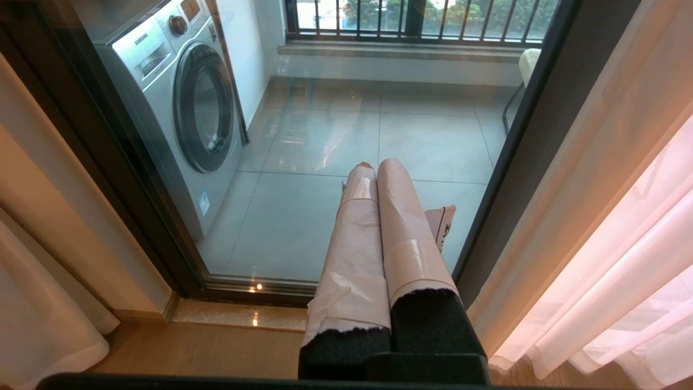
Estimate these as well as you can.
Checking: how far is pixel (476, 309) from my camera right now? Reply in plain English.
1.31 m.
